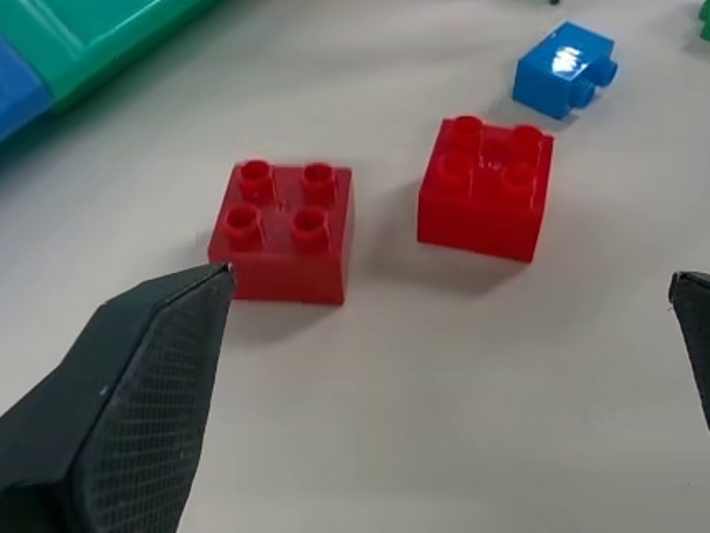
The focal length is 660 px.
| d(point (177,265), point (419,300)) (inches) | 3 |
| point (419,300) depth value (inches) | 7 |
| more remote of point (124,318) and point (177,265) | point (177,265) |
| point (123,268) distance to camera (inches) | 7 |
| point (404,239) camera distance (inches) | 7 |
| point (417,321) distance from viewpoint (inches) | 7 |
